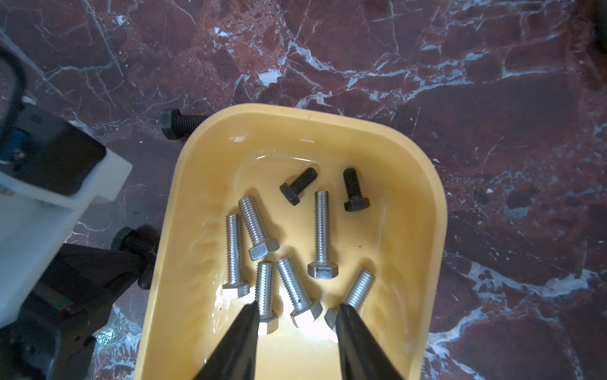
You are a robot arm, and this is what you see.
Tell me the up/down offset of the black bolt near (x=291, y=190) relative to the end effector's line of sight in the wrist image. Tell me briefly.
=> Target offset 0.010 meters up.
With a tolerance of 0.03 meters, is the gripper pointed at the silver bolt near (x=323, y=269)?
=> No.
how to center the jaws on the shallow yellow plastic storage box near (x=254, y=145)? left or right, up or down, how much
Reply in plain English.
=> 0.037 meters to the left and 0.039 meters up in the end effector's frame.
How far to go forward till I'm level with the silver bolt near (x=323, y=269)? Tell me briefly.
=> 0.061 meters or so.
With 0.2 meters more along my pointing direction, would I still be short of the shallow yellow plastic storage box near (x=254, y=145)?
=> No.
if the hand moves 0.17 meters straight ahead, does it still fall short of the black bolt near (x=291, y=190)
=> No.
Could you tell me how far to the left or right the black bolt near (x=291, y=190) is from the fingers? Tell me briefly.
=> Close to 0.005 meters to the left.
